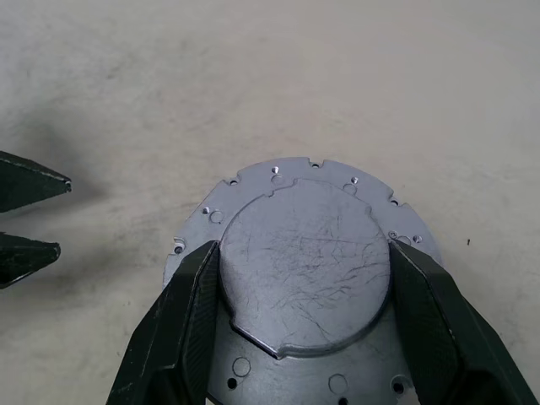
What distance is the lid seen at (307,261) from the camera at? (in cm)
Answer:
9.5 cm
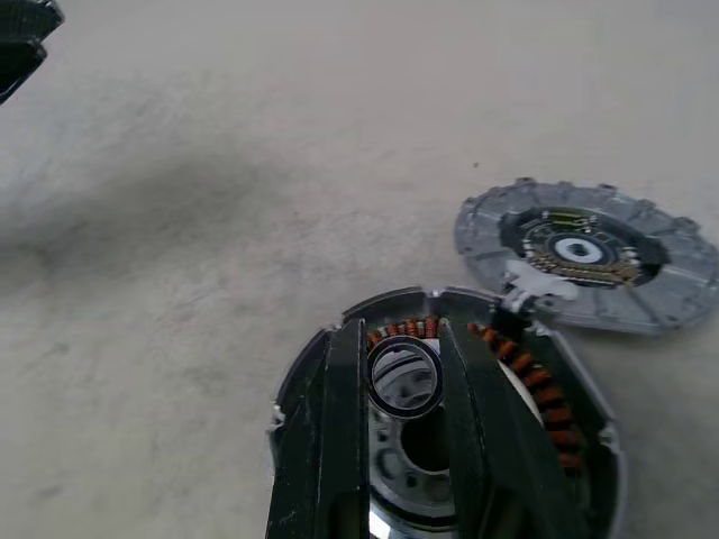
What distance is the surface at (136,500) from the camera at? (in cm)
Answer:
12.7 cm
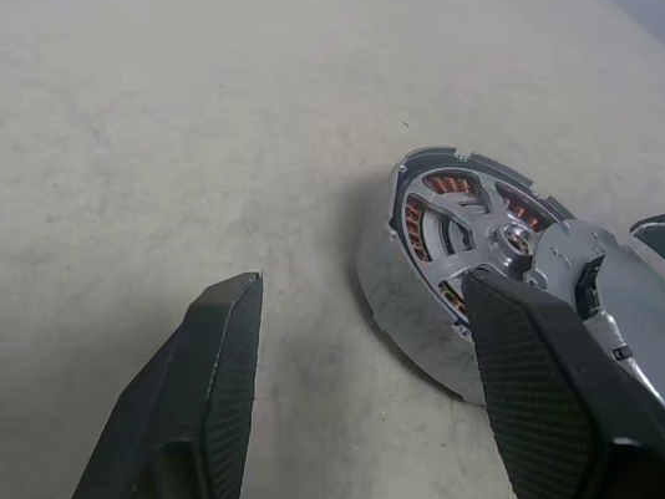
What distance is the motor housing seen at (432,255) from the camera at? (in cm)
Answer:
14.6 cm
